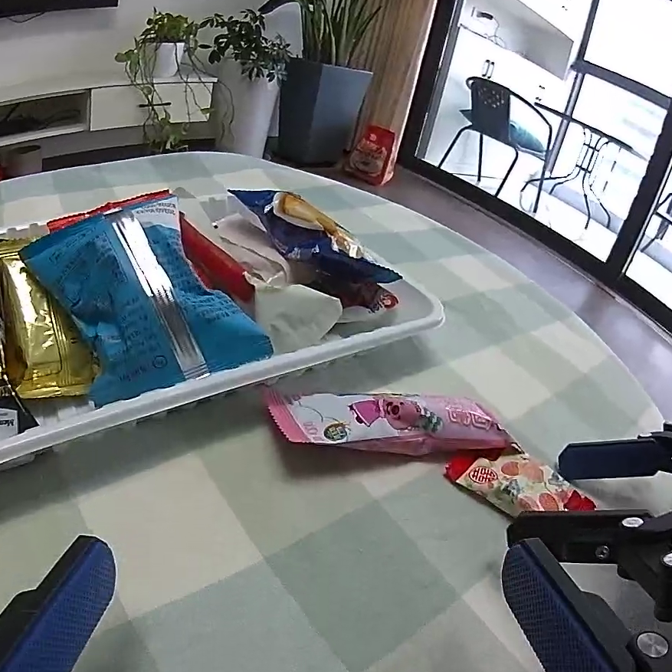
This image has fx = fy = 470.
Does the blue packet at [98, 270] lie within pixel columns 0 to width / 2?
Yes
Cropping steadily from the right border, which object starts losing pixels first: the pink pack at [379, 423] or the blue packet at [98, 270]?
The pink pack
